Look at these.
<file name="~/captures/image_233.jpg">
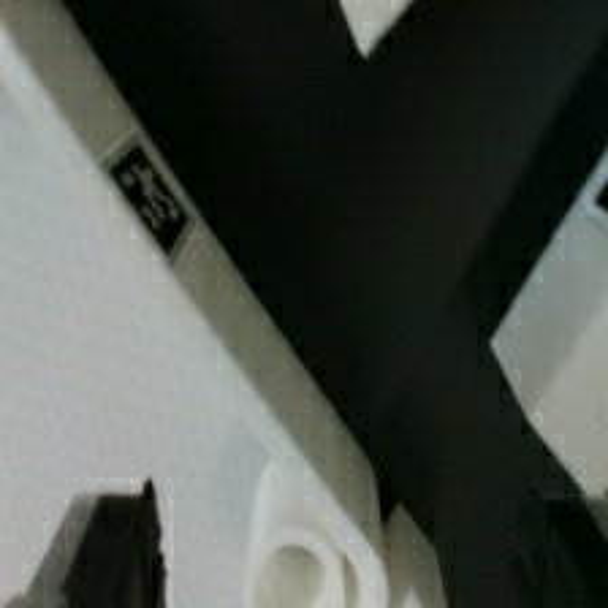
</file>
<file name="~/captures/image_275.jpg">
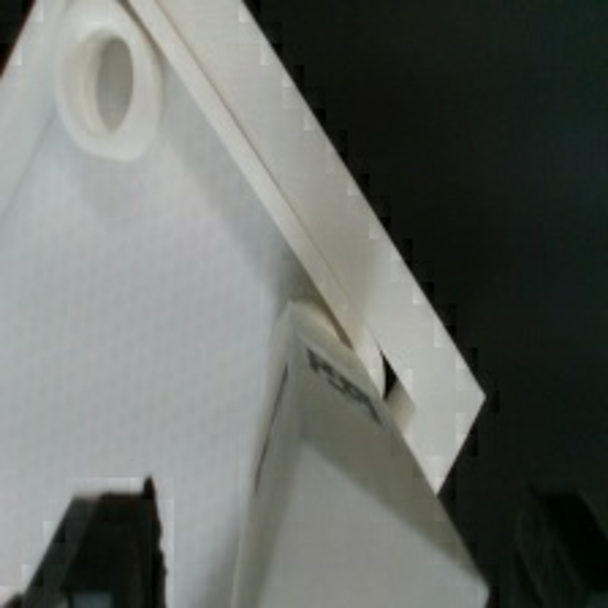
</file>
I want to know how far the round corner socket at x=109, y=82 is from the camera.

around 18.0 centimetres

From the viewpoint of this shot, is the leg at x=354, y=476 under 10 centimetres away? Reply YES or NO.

YES

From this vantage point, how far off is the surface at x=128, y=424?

around 19.1 centimetres

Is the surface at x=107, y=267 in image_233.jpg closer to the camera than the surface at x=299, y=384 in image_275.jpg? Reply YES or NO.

NO

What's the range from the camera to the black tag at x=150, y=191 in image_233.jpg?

around 12.3 centimetres

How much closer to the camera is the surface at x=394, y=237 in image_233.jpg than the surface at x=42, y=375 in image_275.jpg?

4.4 centimetres

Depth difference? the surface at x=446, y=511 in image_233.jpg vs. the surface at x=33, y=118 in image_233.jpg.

around 6.3 centimetres

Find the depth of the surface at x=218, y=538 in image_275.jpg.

around 19.6 centimetres

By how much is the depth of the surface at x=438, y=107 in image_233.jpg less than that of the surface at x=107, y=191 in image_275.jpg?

4.8 centimetres

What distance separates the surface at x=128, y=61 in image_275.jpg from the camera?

around 18.0 centimetres

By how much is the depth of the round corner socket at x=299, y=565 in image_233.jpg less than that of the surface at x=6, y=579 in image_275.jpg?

4.2 centimetres

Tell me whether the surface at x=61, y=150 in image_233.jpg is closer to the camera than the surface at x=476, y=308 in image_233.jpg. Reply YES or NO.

YES

